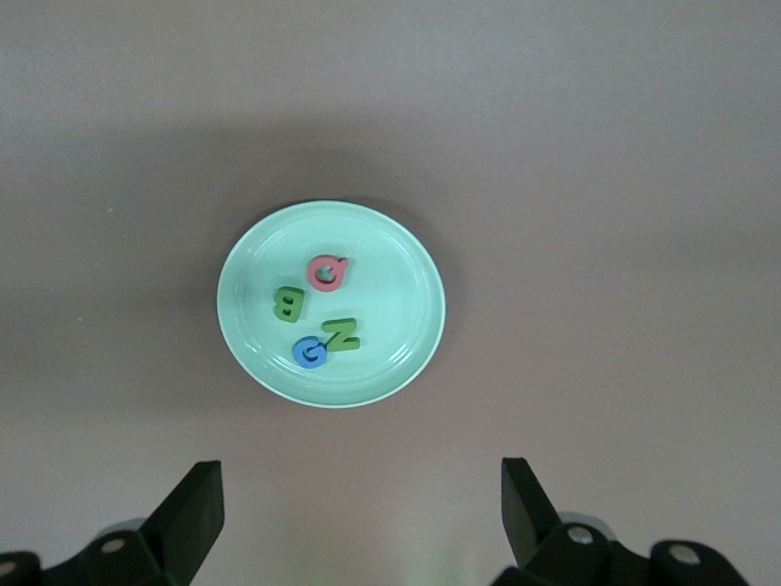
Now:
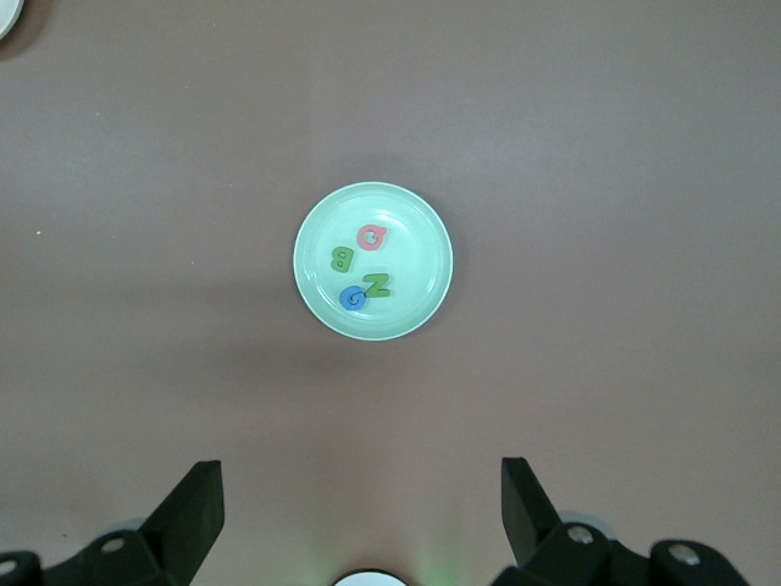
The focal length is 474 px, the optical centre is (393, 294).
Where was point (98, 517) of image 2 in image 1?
out of view
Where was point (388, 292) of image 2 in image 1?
[358, 342]
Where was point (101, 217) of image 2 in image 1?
out of view
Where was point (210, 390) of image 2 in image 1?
[143, 468]
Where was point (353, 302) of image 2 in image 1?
[311, 357]
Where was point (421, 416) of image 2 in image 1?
[414, 475]
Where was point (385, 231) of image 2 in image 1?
[345, 263]
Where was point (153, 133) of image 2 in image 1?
out of view
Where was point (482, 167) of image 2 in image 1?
[482, 160]
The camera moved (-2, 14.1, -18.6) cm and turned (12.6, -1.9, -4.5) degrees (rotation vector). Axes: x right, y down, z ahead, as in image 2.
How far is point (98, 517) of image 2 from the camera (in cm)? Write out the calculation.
Match in image 1: out of view, so can't triangulate
Depth by eye ≈ 68.6 cm
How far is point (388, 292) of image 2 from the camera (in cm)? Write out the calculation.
Match in image 1: (358, 342)
Lens distortion: small
Without the rotation = (358, 342) rotated by (-12.6, 1.9, 4.5) degrees = (364, 449)
Parallax in y = 449 − 292 = 157 px
Pixels from centre = 449 − 294 = 155 px
Depth = (focal length × move down − pixels from centre × move ahead) / parallax = (474 × 14.1 − 155 × (-18.6)) / 157 = (6683.4 − (-2883)) / 157 = 9566.4 / 157 = 60.9 cm
